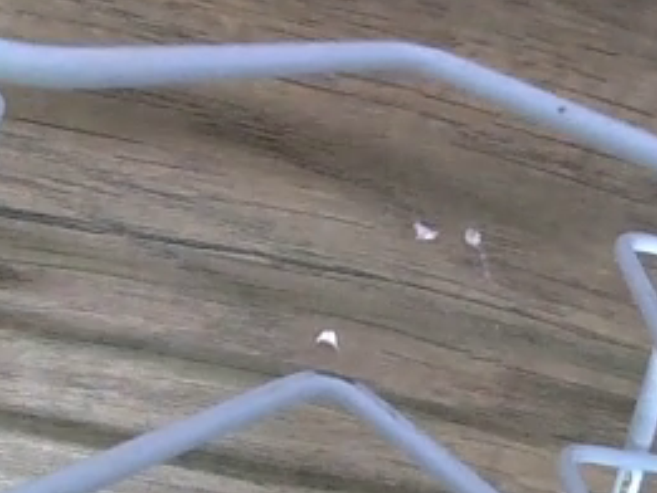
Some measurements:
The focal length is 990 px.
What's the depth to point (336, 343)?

It's roughly 17.2cm from the lens.

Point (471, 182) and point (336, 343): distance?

Looks like 3.6cm.

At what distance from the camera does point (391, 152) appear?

16.4cm from the camera.

